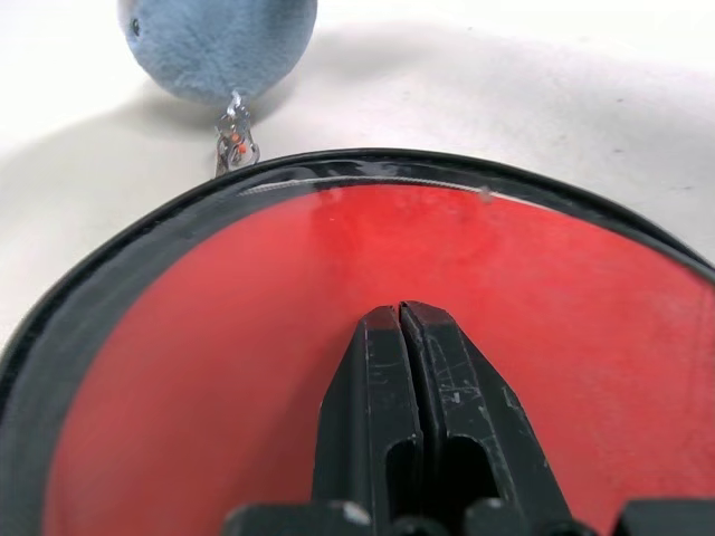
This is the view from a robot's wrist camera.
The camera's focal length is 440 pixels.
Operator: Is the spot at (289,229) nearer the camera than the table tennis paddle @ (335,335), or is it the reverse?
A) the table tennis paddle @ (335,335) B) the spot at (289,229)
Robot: A
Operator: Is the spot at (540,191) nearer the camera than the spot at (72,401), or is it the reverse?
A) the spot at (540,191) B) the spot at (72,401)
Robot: B
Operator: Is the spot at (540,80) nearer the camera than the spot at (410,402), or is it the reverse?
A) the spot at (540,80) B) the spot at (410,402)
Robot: B
